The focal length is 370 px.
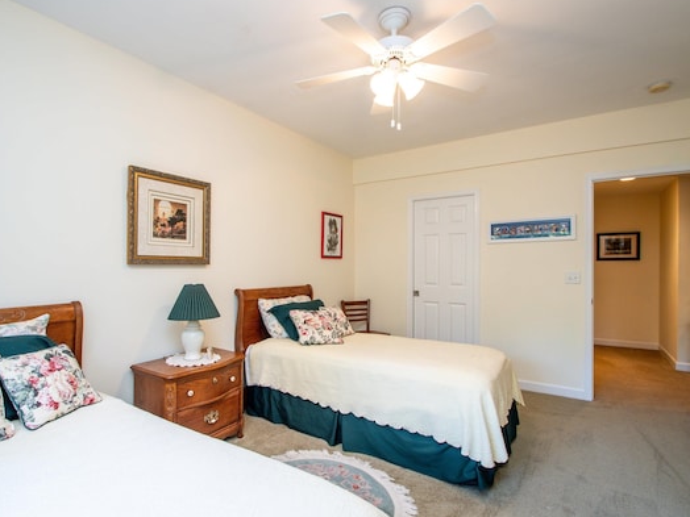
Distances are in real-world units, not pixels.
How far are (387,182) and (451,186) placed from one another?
2.59 feet

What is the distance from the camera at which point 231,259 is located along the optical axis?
3.12m

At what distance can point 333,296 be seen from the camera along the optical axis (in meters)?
4.44

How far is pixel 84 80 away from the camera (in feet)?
7.10

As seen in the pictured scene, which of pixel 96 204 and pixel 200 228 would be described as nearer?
pixel 96 204

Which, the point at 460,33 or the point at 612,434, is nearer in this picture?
the point at 460,33

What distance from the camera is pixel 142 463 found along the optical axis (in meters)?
1.20

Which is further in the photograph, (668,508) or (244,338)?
(244,338)

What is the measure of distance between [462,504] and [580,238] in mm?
2712

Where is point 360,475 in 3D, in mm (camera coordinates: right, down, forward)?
(86, 1301, 2231)

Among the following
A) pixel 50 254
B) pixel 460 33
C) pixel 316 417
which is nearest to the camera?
pixel 460 33

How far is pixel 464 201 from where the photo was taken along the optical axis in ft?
13.7

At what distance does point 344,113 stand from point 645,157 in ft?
8.72

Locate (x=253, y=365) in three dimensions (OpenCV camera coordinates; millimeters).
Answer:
(-754, 874, 3024)

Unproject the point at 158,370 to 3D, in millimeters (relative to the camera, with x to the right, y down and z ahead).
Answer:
(-1152, 691, 2256)

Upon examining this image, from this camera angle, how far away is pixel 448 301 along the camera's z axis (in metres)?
4.26

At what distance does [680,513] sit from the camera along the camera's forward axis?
196cm

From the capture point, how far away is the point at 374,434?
8.04 feet

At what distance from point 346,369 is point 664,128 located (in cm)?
333

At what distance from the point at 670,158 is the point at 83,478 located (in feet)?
14.6

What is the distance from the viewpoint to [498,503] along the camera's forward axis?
2018mm

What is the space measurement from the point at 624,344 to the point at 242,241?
6080 mm

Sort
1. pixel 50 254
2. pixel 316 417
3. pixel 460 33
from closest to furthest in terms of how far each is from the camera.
pixel 460 33
pixel 50 254
pixel 316 417
